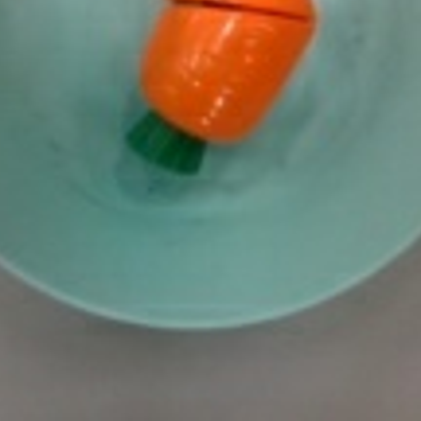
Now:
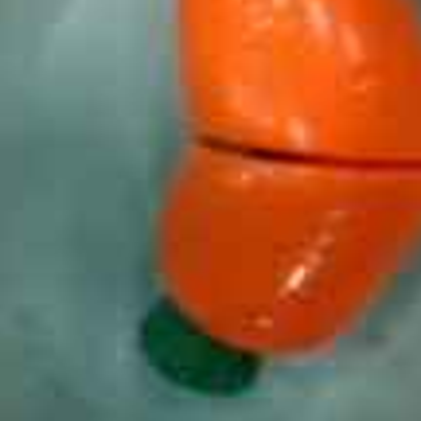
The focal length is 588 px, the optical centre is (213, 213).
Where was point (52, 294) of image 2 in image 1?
[80, 136]
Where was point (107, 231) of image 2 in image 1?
[115, 94]
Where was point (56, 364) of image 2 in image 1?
[85, 182]
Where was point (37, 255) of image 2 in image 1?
[68, 110]
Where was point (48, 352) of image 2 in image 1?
[80, 175]
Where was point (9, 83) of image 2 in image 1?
out of view
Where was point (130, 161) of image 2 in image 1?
[129, 46]
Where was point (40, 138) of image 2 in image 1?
[67, 30]
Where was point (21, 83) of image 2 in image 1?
out of view
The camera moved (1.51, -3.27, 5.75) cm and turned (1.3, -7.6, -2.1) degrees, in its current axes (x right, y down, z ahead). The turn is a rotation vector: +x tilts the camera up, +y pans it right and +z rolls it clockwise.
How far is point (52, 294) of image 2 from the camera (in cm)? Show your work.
Same point in image 1: (80, 136)
Lens distortion: small
With the camera's turn undone = (80, 136) rotated by (-1.3, 7.6, 2.1) degrees = (163, 148)
Parallax in y = 148 - 294 = -146 px
Pixels from centre = 148 - 213 = -65 px
Depth = (focal length * move down - pixels from centre * move ahead) / parallax = (588 * (-3.27) - (-65) * 5.75) / (-146) = (-1922.76 - (-373.75)) / (-146) = -1549.01 / (-146) = 10.6 cm
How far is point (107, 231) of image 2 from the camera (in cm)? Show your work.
Same point in image 1: (115, 94)
Lens distortion: small
With the camera's turn undone = (115, 94) rotated by (-1.3, 7.6, 2.1) degrees = (198, 107)
Parallax in y = 107 - 231 = -124 px
Pixels from centre = 107 - 213 = -106 px
Depth = (focal length * move down - pixels from centre * move ahead) / parallax = (588 * (-3.27) - (-106) * 5.75) / (-124) = (-1922.76 - (-609.5)) / (-124) = -1313.26 / (-124) = 10.6 cm
